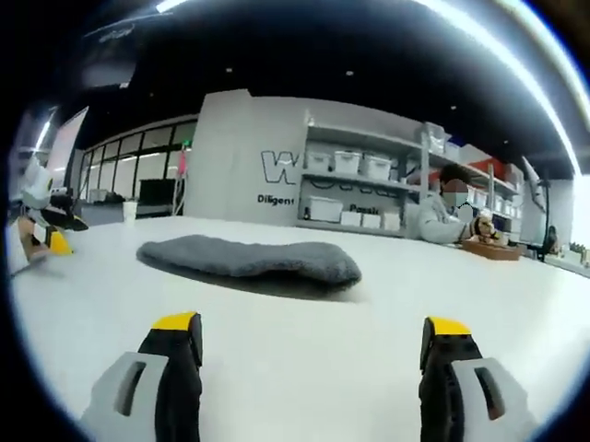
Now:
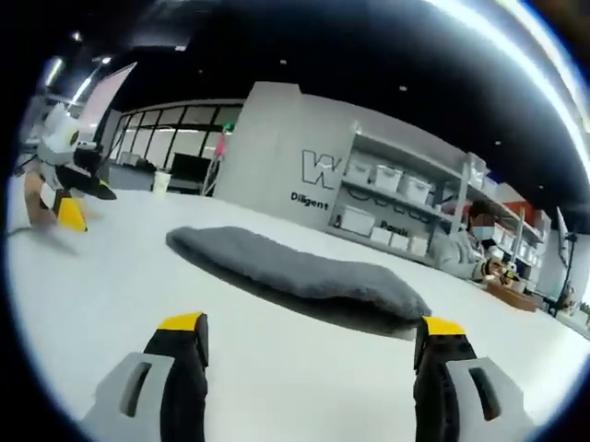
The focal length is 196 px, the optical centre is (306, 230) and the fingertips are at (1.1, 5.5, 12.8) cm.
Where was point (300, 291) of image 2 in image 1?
[234, 272]
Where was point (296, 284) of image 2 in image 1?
[232, 267]
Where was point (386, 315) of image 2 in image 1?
[312, 281]
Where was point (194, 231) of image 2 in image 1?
[157, 244]
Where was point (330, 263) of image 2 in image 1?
[274, 248]
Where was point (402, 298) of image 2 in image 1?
[327, 263]
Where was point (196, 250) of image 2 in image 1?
[160, 258]
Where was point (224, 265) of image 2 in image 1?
[181, 264]
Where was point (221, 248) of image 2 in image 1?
[177, 252]
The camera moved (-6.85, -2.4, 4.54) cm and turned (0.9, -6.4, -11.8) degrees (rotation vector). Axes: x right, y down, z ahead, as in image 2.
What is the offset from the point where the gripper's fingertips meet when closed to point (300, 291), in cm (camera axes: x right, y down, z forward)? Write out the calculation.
Match in image 1: (234, 272)
Lens distortion: too large to triangulate
Estimated depth ≈ 20.4 cm
Right of the camera ≈ -0.6 cm
Down from the camera ≈ 6.6 cm
From the fingertips = (right, down, depth) - fingertips = (-0.6, 6.6, 20.4) - (1.1, 5.5, 12.8) = (-1.7, 1.1, 7.6) cm
Would the fingertips close on that exact spot? no
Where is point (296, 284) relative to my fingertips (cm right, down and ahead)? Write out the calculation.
Match in image 1: (232, 267)
Lens distortion: too large to triangulate
Estimated depth ≈ 20.8 cm
Right of the camera ≈ -1.1 cm
Down from the camera ≈ 5.9 cm
From the fingertips = (right, down, depth) - fingertips = (-1.1, 5.9, 20.8) - (1.1, 5.5, 12.8) = (-2.2, 0.4, 8.0) cm
Would the fingertips close on that exact spot? no
